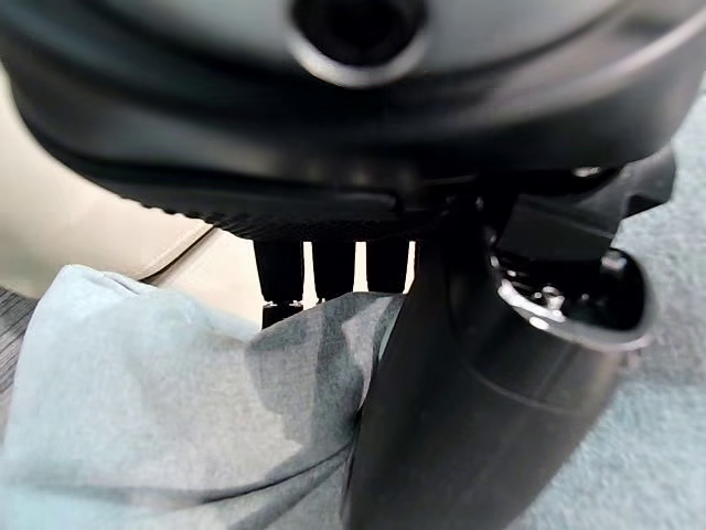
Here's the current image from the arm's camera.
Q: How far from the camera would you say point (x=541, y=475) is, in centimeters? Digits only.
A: 6.5
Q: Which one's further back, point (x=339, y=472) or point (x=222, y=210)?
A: point (x=339, y=472)
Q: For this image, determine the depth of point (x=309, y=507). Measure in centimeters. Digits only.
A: 8.4
